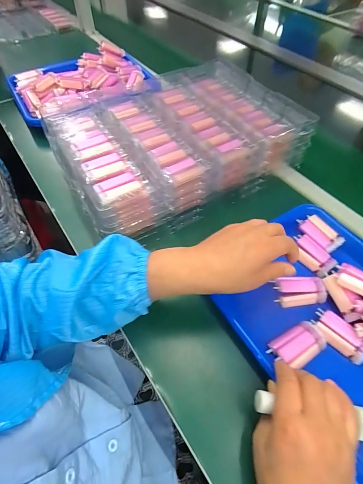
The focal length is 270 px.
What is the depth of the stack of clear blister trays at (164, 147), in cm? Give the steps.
Opposite edges: (82, 206), (318, 117)
Real size: about 47.8 cm
Size in pixels = sqrt((318 - 82)^2 + (206 - 117)^2) = 252 px
Distance from the camera = focal length * real size / size in pixels = 270 * 47.8 / 252 = 51.2 cm
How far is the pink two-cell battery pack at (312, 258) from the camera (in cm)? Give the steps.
Opposite edges: (293, 237), (333, 268)
Real size: about 7.6 cm
Size in pixels = sqrt((333 - 293)^2 + (268 - 237)^2) = 51 px
Distance from the camera = focal length * real size / size in pixels = 270 * 7.6 / 51 = 40.2 cm
